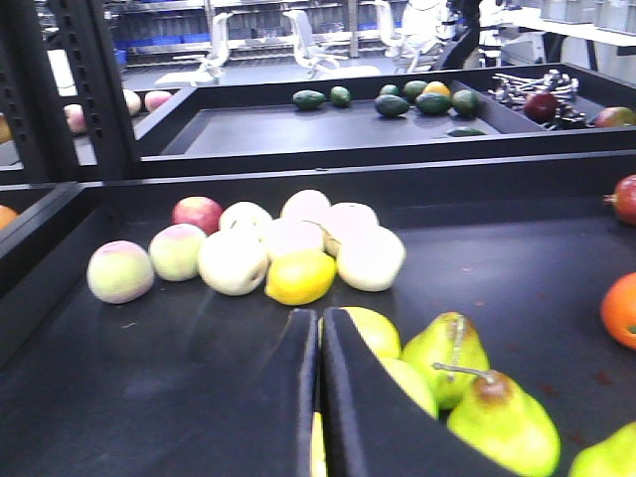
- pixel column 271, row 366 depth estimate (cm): 9
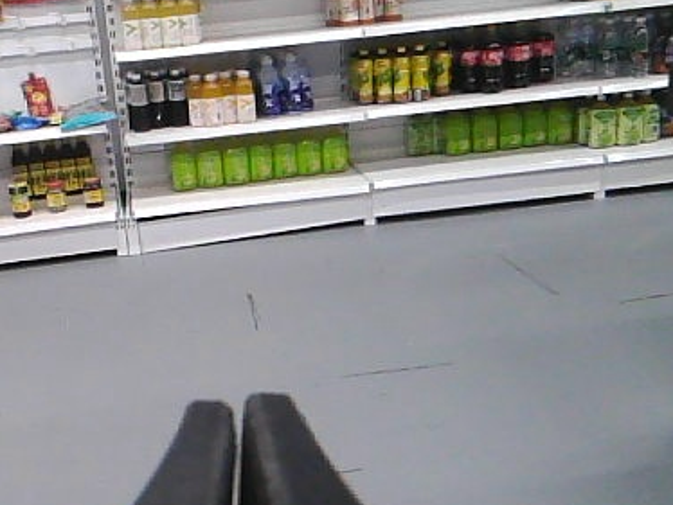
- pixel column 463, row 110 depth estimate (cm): 360
